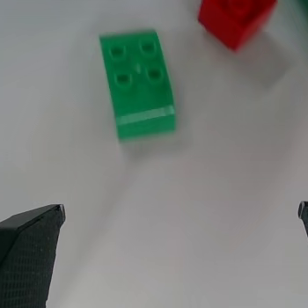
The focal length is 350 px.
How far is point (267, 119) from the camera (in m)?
0.20
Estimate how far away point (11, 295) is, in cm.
6.8
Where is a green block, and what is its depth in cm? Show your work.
Location: (137, 83)
Opposite edges: (129, 33), (149, 135)
Apparent size = sqrt((149 - 129)**2 + (135 - 33)**2) = 104 px
Actual size ~ 5.5 cm
Distance from the camera = focal length * actual size / apparent size = 350 * 5.5 / 104 = 18.5 cm
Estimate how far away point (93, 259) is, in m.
0.17
